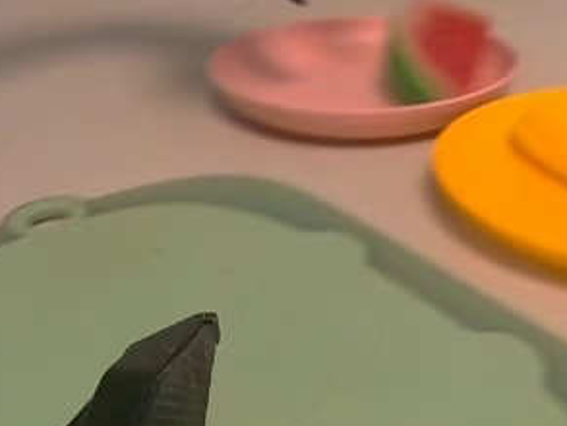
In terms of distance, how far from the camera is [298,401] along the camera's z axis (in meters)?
0.25

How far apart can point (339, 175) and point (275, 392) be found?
162 mm

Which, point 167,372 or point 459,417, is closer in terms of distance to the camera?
point 167,372

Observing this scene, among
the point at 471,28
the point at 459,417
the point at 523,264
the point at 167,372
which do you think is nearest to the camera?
the point at 167,372

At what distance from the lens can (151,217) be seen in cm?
35.7

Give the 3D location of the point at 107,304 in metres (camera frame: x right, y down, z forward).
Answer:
(-0.067, 0.036, 0.301)

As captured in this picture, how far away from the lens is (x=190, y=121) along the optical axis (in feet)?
1.53

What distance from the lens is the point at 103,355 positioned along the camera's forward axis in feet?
0.90

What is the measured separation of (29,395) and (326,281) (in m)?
0.12

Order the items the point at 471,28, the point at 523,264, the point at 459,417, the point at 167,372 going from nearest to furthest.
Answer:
the point at 167,372 < the point at 459,417 < the point at 523,264 < the point at 471,28

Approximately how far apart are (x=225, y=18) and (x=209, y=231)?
35.1cm

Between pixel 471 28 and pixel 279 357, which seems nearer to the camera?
pixel 279 357

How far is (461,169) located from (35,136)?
0.25 meters

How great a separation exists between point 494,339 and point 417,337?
2.8 cm

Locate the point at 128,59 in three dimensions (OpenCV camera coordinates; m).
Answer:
(-0.108, -0.108, 0.574)

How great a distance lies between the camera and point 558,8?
625 mm

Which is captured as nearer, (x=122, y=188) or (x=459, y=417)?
(x=459, y=417)

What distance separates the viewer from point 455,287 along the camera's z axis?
296 mm

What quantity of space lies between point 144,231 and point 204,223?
26 mm

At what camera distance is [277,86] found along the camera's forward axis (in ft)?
1.64

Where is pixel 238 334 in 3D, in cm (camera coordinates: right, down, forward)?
(-1.6, 4.5, 28.1)

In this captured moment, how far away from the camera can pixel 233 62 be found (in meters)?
0.52

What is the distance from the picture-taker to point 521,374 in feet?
0.82
